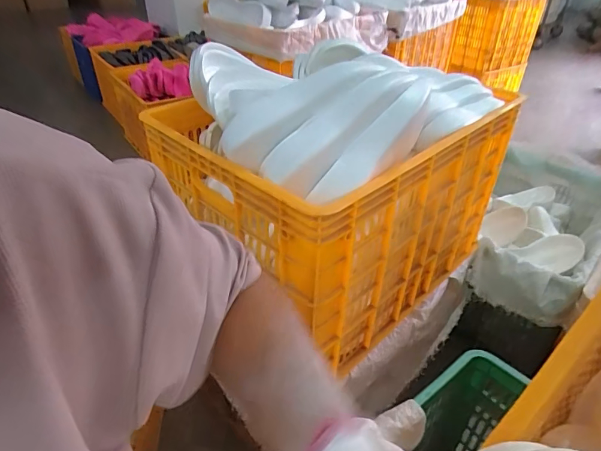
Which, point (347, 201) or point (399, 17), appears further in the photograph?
point (399, 17)

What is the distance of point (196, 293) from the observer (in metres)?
0.242

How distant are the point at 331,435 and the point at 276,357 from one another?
80mm

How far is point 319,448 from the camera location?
9.38 inches

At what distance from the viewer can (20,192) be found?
0.527 feet

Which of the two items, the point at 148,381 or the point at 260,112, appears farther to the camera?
the point at 260,112

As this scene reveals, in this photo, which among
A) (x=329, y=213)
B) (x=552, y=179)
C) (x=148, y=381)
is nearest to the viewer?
(x=148, y=381)

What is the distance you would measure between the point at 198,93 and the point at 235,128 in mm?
153

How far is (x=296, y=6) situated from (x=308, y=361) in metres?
1.655

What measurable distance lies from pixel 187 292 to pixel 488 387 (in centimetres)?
85.4

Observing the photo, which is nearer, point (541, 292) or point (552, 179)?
point (541, 292)

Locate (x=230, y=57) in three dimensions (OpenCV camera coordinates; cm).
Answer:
(-12.6, -30.5, 74.1)

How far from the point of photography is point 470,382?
0.856m

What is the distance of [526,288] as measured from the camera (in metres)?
1.063

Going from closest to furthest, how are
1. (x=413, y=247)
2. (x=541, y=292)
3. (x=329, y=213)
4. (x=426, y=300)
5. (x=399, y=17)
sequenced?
(x=329, y=213)
(x=413, y=247)
(x=426, y=300)
(x=541, y=292)
(x=399, y=17)

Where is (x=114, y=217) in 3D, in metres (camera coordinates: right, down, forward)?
(-0.089, -0.004, 0.197)

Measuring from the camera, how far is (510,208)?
1.310 m

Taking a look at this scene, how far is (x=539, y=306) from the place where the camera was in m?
1.055

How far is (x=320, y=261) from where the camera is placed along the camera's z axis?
0.572 meters

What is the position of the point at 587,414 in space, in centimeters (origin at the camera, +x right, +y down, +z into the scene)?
(39.6, 26.1, 57.9)

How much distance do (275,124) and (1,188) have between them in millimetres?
475

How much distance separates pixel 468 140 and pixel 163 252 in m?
0.680

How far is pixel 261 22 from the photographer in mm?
1524
